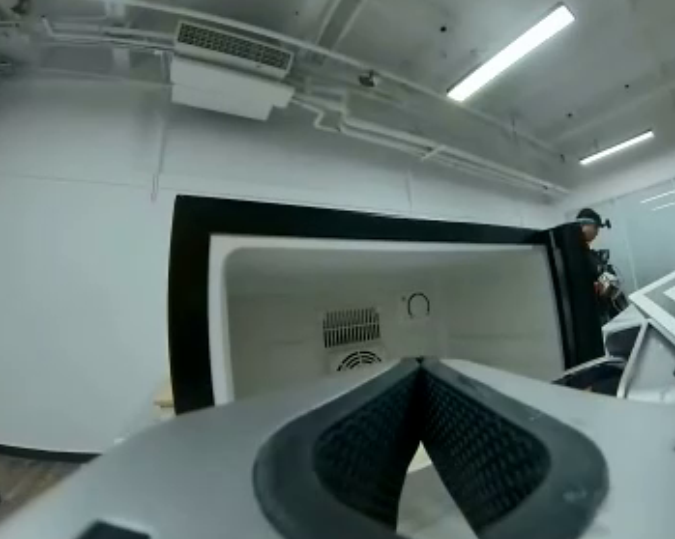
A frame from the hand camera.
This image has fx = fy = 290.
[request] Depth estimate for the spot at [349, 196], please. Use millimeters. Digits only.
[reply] 2870
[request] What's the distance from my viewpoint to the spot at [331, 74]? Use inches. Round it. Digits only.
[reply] 93
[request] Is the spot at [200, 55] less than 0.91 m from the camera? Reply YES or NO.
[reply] NO
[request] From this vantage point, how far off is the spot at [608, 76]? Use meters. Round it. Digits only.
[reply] 2.17
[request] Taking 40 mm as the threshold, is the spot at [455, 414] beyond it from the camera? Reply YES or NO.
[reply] YES
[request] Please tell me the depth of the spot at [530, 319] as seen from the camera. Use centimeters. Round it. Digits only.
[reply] 33
